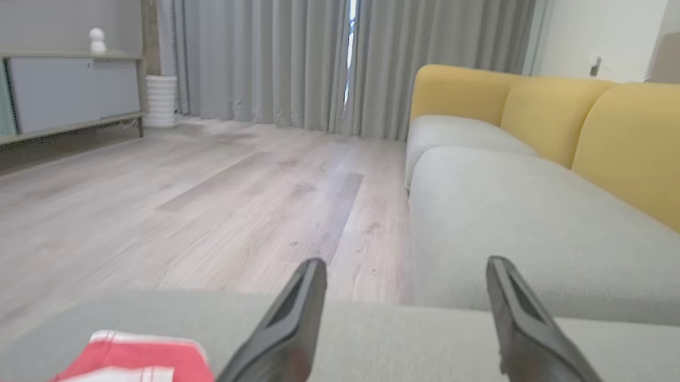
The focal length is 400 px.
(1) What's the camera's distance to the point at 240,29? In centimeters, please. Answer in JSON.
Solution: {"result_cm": 359.5}
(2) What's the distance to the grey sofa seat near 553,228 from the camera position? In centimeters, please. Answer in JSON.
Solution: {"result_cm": 68.2}
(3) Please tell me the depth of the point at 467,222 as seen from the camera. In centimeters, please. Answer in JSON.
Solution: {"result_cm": 74.8}
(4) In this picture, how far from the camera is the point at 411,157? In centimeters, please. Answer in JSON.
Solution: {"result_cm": 183.1}
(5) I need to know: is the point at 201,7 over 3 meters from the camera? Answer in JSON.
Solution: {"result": true}
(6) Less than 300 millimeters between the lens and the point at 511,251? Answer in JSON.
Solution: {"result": false}
